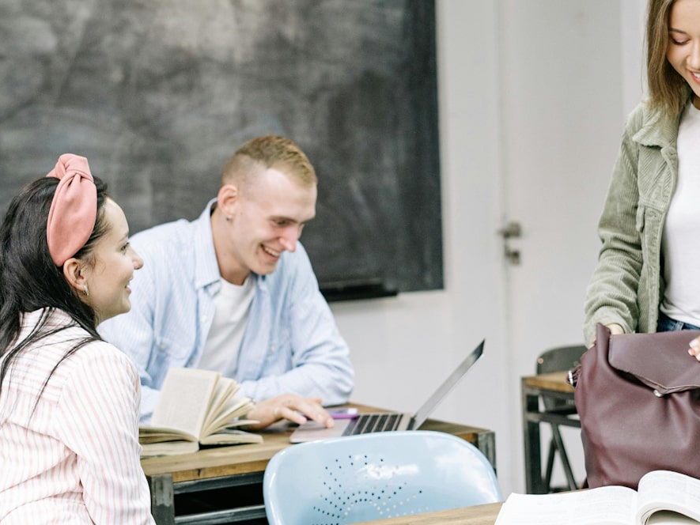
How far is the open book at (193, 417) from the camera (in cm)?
226.8
